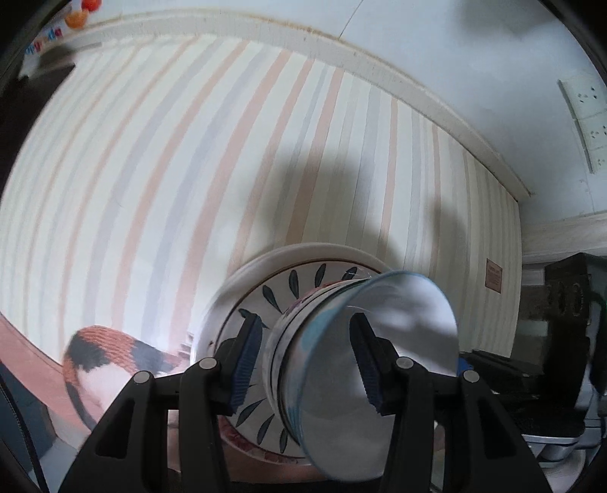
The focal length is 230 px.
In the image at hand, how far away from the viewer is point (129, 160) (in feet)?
0.56

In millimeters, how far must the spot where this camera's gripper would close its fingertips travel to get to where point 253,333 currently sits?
38

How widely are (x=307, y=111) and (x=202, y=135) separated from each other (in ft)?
0.39

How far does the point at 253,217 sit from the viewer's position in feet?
0.68

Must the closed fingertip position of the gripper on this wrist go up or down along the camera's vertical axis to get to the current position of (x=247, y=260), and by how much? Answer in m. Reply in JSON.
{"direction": "up", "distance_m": 0.032}

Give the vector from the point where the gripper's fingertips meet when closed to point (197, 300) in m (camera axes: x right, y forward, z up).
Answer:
(-0.093, 0.055, -0.003)

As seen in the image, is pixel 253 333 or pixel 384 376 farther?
pixel 253 333

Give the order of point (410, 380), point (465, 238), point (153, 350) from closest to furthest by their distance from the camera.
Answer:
point (410, 380) < point (153, 350) < point (465, 238)

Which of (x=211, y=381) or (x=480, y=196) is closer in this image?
(x=211, y=381)

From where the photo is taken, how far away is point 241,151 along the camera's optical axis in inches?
8.07

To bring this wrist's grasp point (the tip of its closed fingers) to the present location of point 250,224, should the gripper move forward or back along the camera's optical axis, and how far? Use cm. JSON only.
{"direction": "forward", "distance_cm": 7.4}

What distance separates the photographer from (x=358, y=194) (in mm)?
239

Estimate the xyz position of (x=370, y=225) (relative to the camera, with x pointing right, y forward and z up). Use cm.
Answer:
(6.9, 24.1, 3.3)

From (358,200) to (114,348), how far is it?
0.29m

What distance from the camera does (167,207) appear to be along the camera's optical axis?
0.599 feet

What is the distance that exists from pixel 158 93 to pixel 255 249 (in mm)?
222

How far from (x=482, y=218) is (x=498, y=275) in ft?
0.39

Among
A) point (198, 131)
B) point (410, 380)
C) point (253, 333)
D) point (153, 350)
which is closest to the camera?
point (410, 380)

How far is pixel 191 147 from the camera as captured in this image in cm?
19.1

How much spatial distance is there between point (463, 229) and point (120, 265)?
1.420 ft

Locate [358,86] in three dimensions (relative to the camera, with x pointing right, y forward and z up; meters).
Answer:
(0.074, 0.255, 0.236)

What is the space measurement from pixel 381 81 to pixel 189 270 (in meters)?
0.36

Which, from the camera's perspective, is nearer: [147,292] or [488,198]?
[147,292]

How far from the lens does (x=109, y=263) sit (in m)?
0.16

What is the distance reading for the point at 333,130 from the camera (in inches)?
9.29

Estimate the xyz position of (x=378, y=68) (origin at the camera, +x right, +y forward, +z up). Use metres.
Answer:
(0.105, 0.244, 0.273)

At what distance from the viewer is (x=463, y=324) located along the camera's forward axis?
28.6cm
